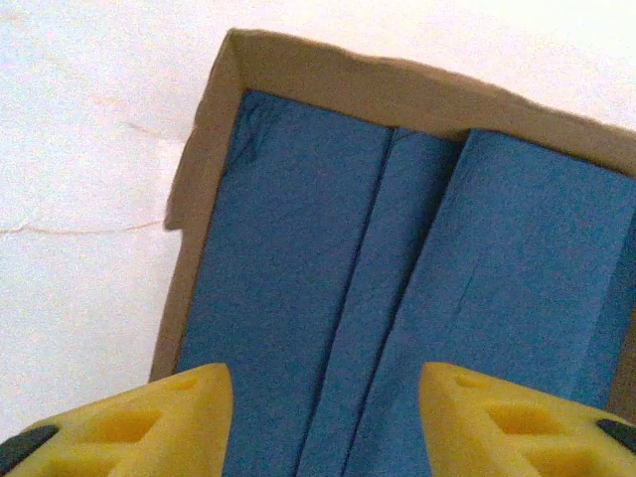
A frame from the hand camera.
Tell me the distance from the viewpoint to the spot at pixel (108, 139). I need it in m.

Looks like 0.16 m.

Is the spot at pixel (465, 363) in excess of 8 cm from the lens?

yes

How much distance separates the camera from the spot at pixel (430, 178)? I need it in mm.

It's 168 mm away.

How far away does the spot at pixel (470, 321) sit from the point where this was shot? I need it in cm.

It's 18 cm away.

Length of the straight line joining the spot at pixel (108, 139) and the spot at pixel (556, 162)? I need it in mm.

Close to 185 mm.

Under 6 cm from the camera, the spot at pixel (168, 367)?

no

